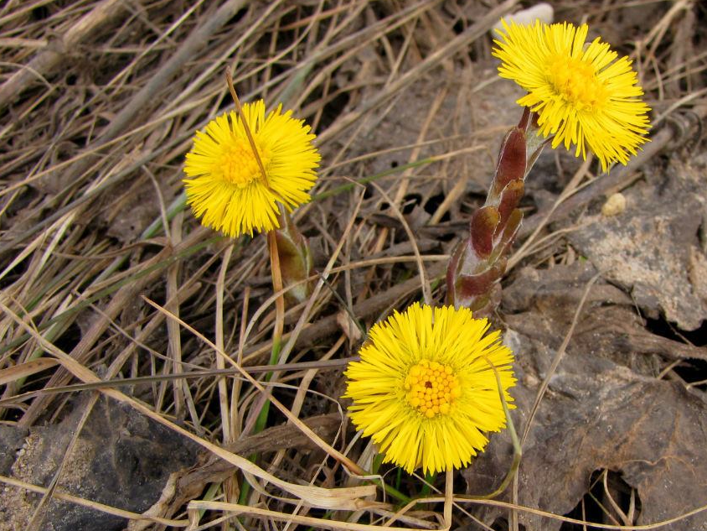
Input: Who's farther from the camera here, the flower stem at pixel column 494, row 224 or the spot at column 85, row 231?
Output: The spot at column 85, row 231
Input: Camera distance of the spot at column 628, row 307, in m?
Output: ~0.136 m
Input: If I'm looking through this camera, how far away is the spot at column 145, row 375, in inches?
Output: ~5.4 in
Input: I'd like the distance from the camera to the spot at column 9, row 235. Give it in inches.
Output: ~5.7 in
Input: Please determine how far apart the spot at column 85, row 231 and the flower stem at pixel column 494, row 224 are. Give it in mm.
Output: ~94 mm
